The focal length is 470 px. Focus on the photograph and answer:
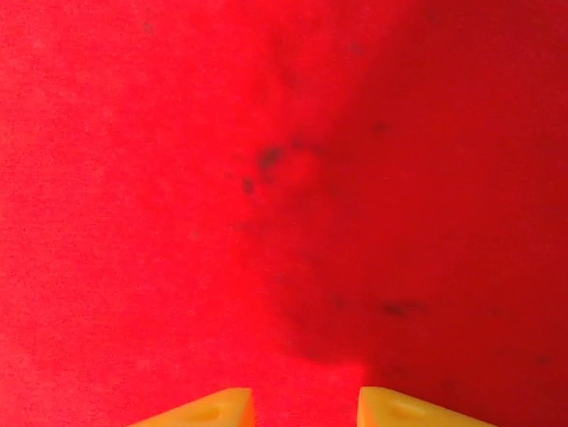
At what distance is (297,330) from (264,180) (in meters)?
0.03

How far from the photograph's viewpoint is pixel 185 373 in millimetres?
112

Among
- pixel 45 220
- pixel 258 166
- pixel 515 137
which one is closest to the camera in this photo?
pixel 515 137

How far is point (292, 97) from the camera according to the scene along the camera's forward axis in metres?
0.09

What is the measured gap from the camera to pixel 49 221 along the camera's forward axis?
116mm

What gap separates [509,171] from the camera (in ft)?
0.24

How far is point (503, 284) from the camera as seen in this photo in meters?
0.08

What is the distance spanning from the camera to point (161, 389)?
0.12 metres

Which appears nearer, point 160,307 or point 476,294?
point 476,294

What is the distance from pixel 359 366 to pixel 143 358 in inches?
2.13

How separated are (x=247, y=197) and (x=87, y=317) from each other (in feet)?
0.18

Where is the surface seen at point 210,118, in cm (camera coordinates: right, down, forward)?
(-1.5, -1.9, 9.7)

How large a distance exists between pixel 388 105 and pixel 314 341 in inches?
2.00

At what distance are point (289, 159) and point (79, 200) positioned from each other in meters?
0.06

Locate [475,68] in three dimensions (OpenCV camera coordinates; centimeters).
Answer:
(3.0, -2.2, 7.2)

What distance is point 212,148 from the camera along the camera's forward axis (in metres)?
0.10

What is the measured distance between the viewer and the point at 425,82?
7.6cm

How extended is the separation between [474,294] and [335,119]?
4.0cm

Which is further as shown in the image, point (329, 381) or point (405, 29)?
point (329, 381)

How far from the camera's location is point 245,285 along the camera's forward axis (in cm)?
10.3

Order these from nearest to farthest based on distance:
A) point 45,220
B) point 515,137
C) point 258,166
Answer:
point 515,137
point 258,166
point 45,220

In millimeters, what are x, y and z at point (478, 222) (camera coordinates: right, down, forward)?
(33, 2, 78)

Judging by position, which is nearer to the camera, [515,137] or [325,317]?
[515,137]
